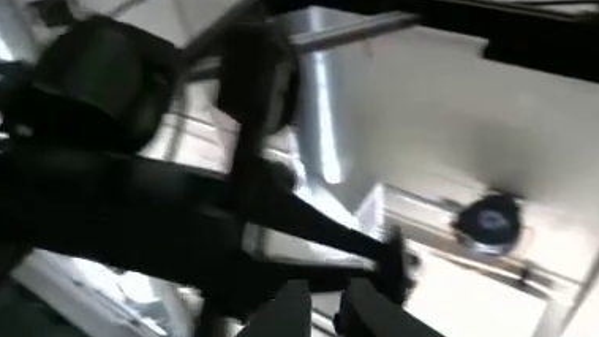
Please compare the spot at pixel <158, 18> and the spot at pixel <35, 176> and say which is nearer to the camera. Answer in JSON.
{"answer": "spot at pixel <35, 176>"}
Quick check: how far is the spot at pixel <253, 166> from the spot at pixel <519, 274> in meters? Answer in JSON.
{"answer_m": 2.81}
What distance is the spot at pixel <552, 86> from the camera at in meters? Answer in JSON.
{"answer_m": 2.05}
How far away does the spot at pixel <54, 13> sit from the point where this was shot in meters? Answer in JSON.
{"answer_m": 3.53}
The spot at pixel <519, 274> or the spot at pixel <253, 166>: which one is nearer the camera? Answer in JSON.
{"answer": "spot at pixel <253, 166>"}
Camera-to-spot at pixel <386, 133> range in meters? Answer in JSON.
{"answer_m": 2.65}
